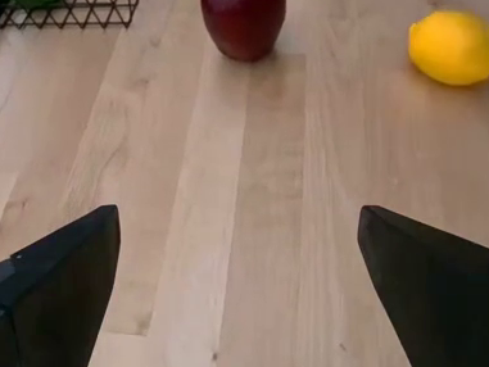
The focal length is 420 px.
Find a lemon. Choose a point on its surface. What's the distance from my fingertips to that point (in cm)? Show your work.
Where the fingertips would meet: at (241, 232), depth ≈ 11.0 cm
Lemon: at (454, 53), depth ≈ 30.1 cm
Ahead = object depth − fingertip depth = 30.1 − 11.0 = 19.1 cm
Right of the fingertips ≈ 17.4 cm
Down from the fingertips ≈ -9.7 cm
Total distance = √(ahead² + right² + down²) = √(19.1² + 17.4² + (-9.7)²) = 27.6 cm
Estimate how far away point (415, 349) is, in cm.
8.9
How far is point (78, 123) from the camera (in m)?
0.37
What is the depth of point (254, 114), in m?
0.34
